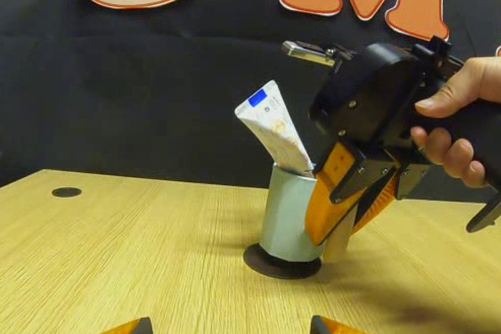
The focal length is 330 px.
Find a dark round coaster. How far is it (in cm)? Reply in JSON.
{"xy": [281, 265], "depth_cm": 38.3}
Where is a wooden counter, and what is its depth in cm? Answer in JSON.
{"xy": [151, 278], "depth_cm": 33.1}
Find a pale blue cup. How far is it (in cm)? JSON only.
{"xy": [286, 221], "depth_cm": 34.7}
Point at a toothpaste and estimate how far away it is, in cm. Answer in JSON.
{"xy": [273, 127], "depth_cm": 30.2}
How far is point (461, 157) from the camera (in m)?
0.185
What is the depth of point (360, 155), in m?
0.224
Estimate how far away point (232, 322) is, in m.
0.273
